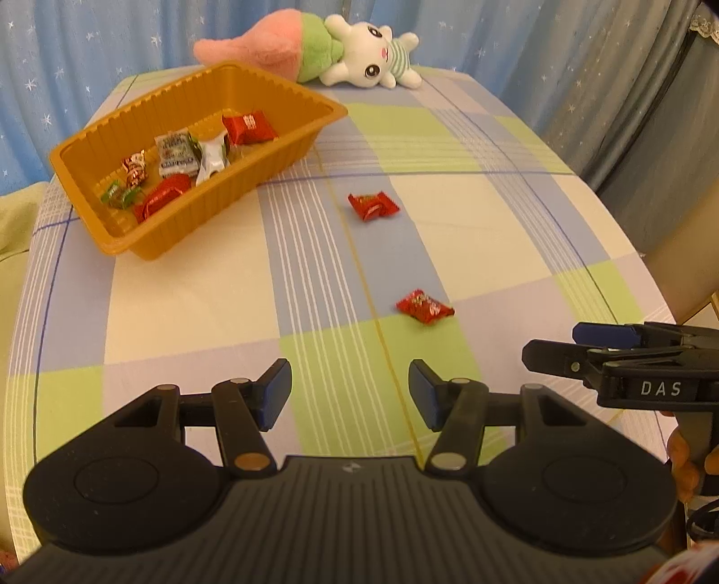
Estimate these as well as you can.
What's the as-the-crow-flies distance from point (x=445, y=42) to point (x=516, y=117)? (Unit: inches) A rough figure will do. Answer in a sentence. I get 11 inches.
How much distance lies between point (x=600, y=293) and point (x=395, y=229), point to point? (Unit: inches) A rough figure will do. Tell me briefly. Straight line: 11 inches.
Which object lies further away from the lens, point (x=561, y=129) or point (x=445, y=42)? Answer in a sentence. The more distant is point (x=561, y=129).
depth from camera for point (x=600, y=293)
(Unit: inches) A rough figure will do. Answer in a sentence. Point (x=600, y=293) sits about 13 inches away.
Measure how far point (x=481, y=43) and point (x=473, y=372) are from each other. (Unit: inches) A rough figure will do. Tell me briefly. Looks like 36 inches.
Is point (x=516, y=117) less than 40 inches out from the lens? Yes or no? yes
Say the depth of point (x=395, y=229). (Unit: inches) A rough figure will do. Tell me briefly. Around 13 inches.
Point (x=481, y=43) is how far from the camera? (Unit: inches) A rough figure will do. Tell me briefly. 28 inches, roughly.
